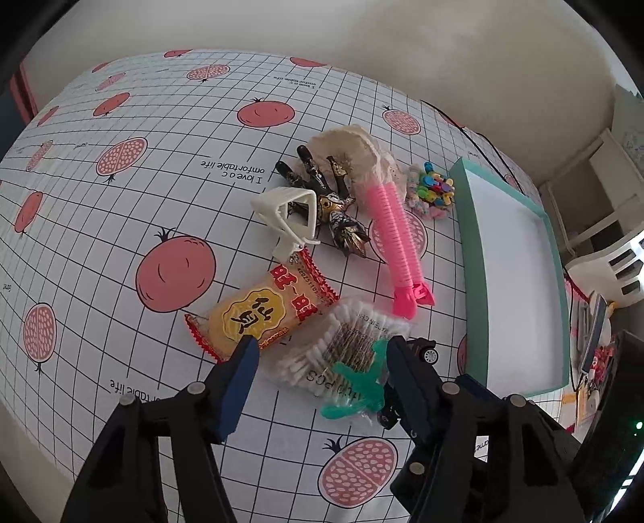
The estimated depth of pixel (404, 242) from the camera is 18cm.
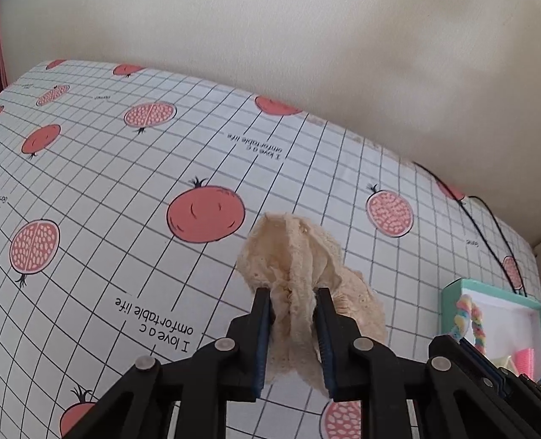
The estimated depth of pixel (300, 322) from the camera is 10cm.
